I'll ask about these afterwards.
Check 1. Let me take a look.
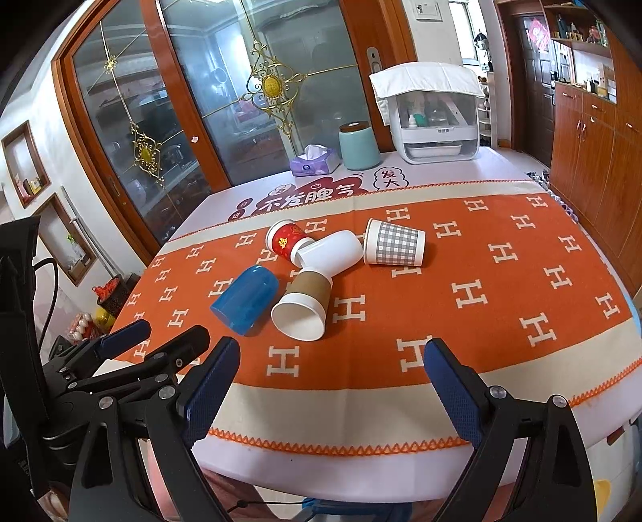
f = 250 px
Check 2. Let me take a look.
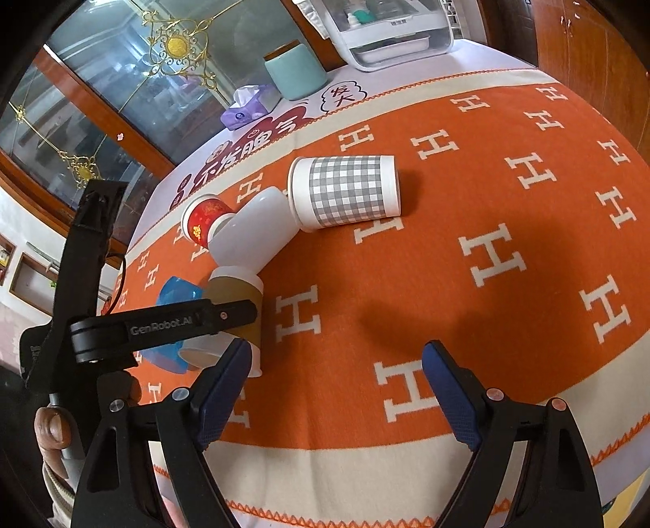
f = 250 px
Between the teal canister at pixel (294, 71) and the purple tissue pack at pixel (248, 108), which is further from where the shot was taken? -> The purple tissue pack.
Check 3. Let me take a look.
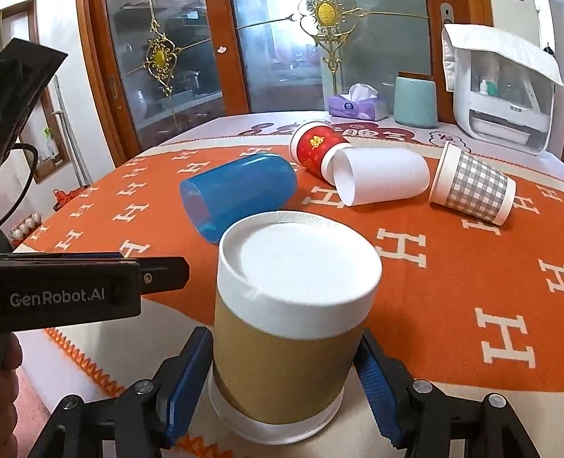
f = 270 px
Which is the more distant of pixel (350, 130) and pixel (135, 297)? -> Pixel (350, 130).
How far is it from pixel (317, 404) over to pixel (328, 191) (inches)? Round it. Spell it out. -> Ten inches.
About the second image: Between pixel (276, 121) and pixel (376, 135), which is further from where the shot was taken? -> Pixel (276, 121).
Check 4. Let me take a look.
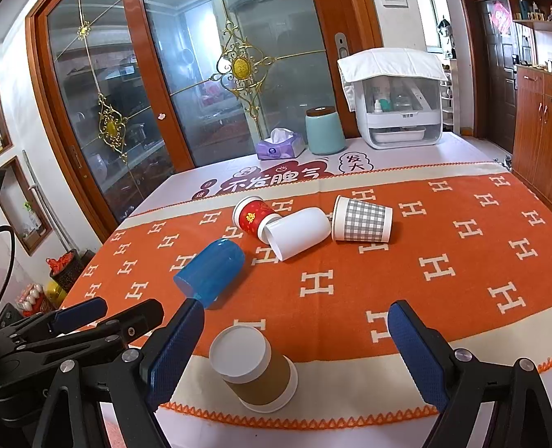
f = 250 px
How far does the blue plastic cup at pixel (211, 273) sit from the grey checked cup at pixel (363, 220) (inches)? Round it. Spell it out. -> Nine inches.
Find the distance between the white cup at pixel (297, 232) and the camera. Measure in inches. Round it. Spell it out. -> Fifteen inches.
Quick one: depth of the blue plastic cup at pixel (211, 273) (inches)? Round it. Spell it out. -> Fourteen inches.
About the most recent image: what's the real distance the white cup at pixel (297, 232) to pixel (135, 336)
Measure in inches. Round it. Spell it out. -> Eleven inches.
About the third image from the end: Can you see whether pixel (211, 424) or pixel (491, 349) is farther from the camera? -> Pixel (491, 349).
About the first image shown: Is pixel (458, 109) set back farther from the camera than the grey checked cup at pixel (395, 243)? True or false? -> True.
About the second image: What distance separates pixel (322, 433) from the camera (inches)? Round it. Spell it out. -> Seven inches.
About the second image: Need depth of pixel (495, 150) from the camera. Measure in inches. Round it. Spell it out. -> Eight inches.
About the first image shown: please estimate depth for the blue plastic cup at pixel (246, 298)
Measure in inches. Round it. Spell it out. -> Fourteen inches.
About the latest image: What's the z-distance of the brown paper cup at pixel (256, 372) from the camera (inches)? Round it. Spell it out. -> Seven inches.
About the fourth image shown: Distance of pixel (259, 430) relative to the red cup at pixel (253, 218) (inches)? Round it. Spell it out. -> Thirteen inches.
